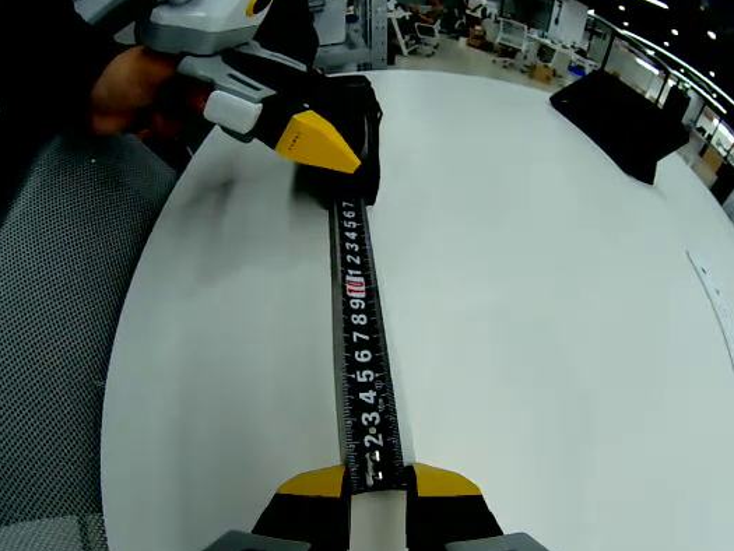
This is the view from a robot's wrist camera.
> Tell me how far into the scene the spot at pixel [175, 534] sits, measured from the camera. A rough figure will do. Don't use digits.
nine centimetres
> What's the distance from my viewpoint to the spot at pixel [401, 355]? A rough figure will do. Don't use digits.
fifteen centimetres
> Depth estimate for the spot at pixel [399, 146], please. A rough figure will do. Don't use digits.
twenty-seven centimetres
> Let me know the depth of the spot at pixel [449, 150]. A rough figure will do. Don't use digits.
twenty-six centimetres
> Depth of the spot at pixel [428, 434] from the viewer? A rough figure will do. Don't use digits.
twelve centimetres
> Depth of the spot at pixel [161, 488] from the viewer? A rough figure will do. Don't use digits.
ten centimetres
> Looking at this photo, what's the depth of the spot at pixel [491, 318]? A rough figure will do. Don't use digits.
sixteen centimetres
